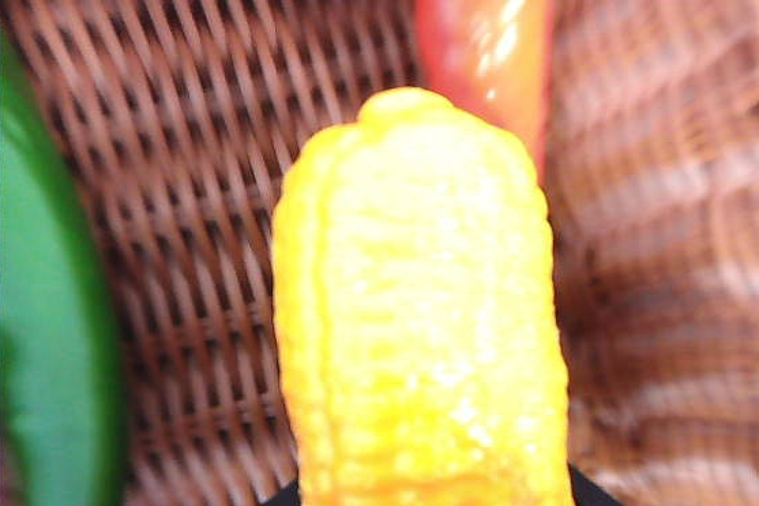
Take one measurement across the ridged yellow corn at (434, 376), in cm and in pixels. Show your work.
Physical size ≈ 4.0 cm
Opposite edges: (283, 393), (564, 363)
Apparent size = sqrt((564 - 283)^2 + (393 - 363)^2) = 283 px
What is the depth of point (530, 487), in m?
0.082
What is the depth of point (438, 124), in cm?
8.7
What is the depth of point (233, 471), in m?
0.139
